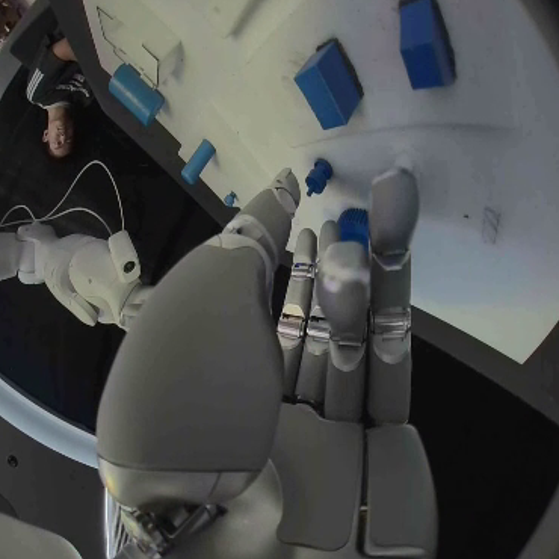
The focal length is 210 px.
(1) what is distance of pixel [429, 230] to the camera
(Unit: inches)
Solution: 5.0 inches.
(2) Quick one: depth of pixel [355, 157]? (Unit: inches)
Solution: 4.8 inches.
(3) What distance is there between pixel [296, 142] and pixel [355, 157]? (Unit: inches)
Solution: 1.7 inches.
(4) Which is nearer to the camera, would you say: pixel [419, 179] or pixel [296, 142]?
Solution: Pixel [419, 179].
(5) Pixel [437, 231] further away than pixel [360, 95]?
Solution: Yes.
